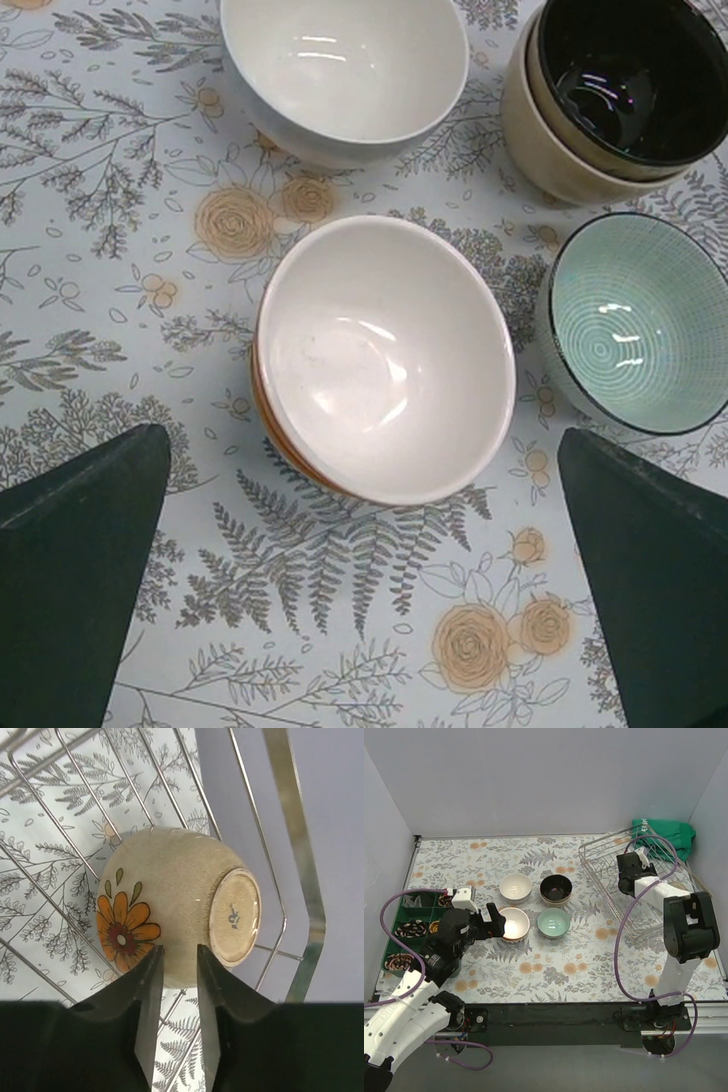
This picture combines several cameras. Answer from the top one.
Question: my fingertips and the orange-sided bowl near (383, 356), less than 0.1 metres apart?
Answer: nope

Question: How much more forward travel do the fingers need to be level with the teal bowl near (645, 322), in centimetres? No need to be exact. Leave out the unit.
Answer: 17

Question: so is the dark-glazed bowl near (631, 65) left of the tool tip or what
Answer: nope

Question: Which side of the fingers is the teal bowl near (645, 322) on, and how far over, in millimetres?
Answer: right: 150

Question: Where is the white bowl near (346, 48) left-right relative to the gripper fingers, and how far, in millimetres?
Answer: left: 13

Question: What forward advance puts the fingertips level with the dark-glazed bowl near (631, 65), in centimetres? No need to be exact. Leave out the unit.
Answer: 28

